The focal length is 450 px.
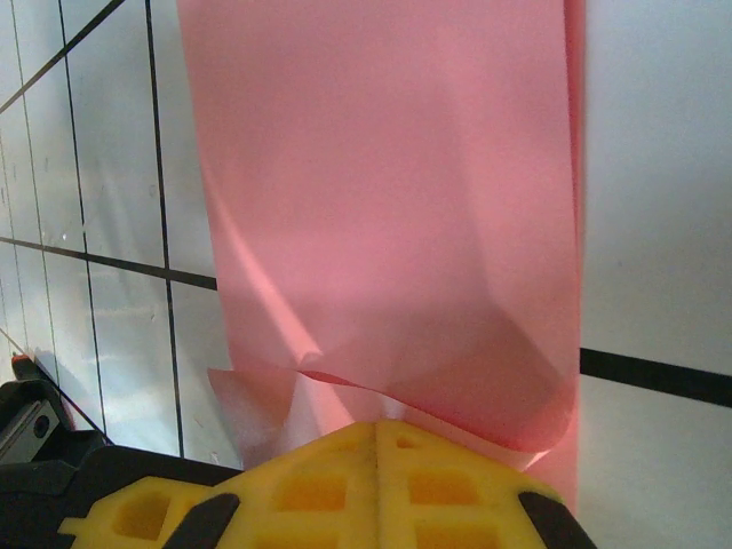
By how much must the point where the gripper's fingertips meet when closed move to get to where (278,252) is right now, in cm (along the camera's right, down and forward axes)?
(-2.3, -4.1, 1.8)

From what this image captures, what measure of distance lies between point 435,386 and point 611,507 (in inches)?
1.27

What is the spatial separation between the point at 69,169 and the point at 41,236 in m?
0.09

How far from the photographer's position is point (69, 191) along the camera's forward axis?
24.0cm

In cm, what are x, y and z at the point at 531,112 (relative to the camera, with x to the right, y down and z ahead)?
(2.4, -2.4, 6.5)

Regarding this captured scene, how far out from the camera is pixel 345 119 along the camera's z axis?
0.297ft

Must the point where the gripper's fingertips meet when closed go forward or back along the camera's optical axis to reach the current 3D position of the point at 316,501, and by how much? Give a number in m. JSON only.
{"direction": "back", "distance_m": 0.020}

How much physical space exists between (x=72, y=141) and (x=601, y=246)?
0.25 meters

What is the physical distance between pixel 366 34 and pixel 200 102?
0.07m

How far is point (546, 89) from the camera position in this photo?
2.48 inches

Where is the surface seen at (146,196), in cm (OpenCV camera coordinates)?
(-8.2, -3.1, 16.8)

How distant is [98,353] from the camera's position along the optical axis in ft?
0.78

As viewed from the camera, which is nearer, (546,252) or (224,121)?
(546,252)

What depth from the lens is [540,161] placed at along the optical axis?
0.07 metres

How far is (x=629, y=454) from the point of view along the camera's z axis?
0.06 m

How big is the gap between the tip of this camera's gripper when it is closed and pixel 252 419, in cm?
5.2

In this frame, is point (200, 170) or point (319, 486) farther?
point (200, 170)

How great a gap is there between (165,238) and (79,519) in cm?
9.5

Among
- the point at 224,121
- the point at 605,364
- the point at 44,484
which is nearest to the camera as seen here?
the point at 605,364

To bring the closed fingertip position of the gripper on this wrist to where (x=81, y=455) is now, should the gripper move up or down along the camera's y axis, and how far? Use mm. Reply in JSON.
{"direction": "down", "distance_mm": 19}

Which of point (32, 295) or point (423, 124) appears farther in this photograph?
point (32, 295)

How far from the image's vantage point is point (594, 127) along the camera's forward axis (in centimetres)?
6.1

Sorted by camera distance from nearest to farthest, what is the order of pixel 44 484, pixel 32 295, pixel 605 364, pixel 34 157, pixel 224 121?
pixel 605 364
pixel 44 484
pixel 224 121
pixel 34 157
pixel 32 295

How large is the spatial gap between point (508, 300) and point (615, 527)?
3.6 centimetres

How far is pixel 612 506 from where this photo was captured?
0.07 metres

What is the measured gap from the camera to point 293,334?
0.11 meters

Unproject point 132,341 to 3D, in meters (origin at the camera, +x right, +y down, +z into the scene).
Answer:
(-0.103, 0.027, 0.198)
